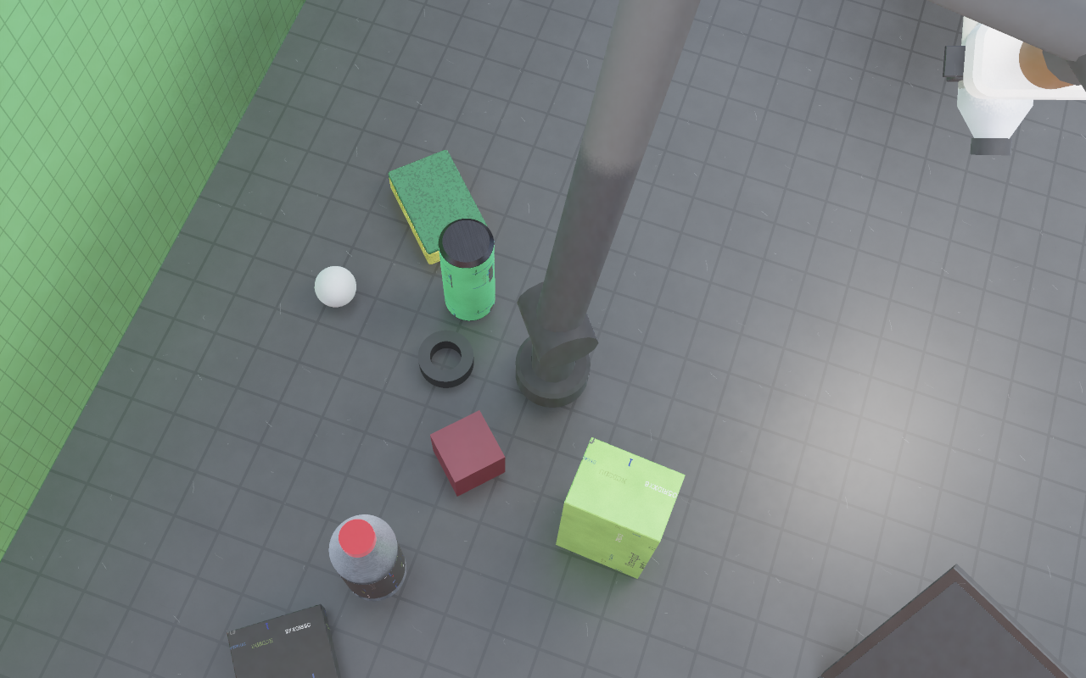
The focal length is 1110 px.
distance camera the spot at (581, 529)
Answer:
About 98.2 cm
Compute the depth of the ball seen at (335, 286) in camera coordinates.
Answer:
About 113.2 cm
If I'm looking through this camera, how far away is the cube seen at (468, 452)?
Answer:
About 105.7 cm
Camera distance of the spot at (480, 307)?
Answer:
About 113.7 cm
